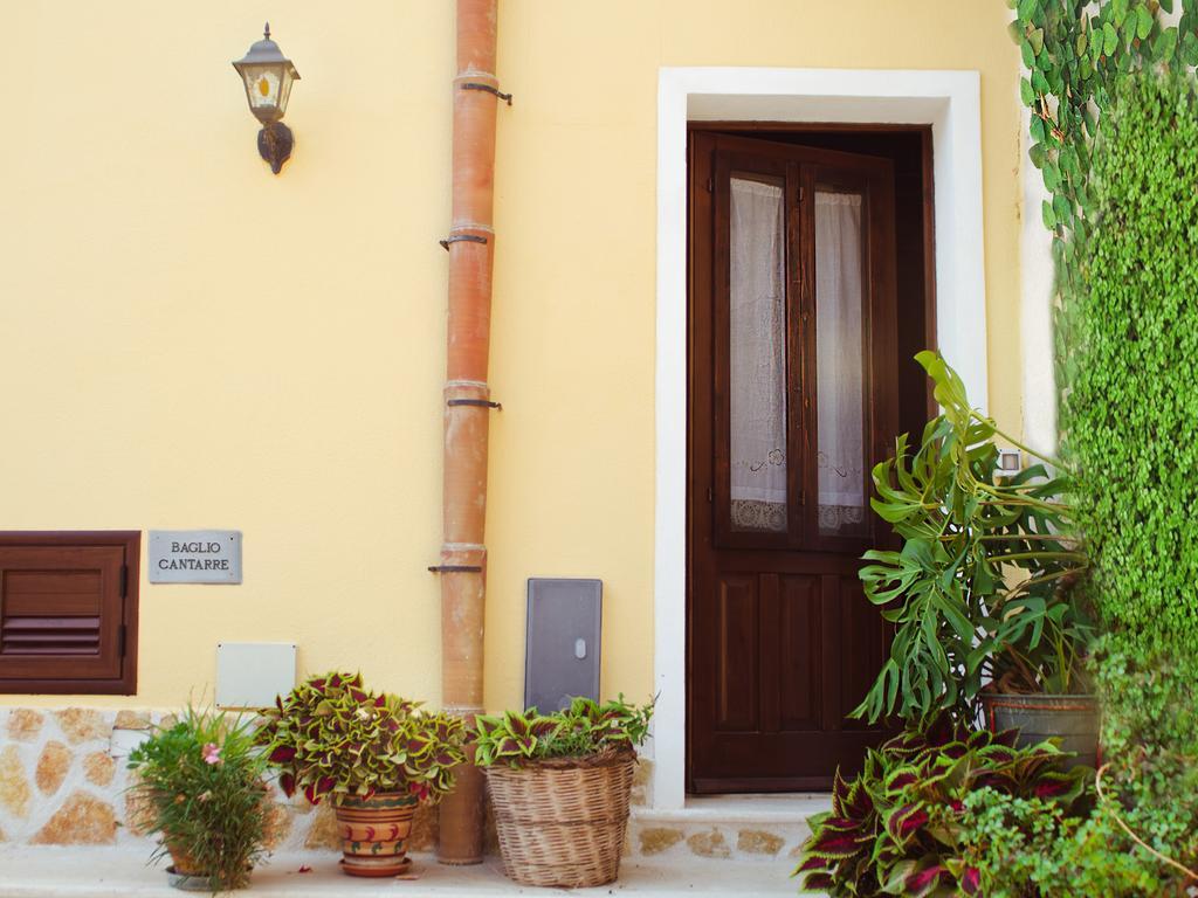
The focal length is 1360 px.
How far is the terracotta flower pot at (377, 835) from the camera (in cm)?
421.5
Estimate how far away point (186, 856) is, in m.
3.984
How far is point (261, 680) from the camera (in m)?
4.645
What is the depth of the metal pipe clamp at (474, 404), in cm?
463.7
